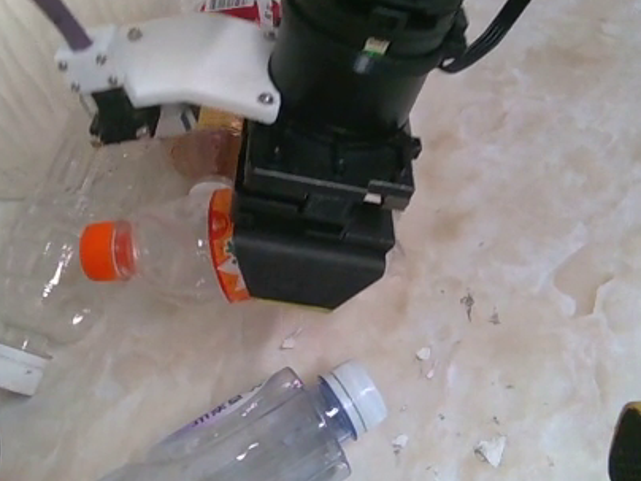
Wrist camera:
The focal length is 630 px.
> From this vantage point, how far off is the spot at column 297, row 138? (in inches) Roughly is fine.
9 in
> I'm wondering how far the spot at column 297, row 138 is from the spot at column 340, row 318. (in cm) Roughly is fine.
16 cm
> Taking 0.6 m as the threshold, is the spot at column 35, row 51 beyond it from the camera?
No
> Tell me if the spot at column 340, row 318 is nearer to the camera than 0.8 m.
Yes
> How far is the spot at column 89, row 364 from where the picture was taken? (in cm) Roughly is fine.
35 cm
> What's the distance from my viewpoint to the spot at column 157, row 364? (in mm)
347 mm
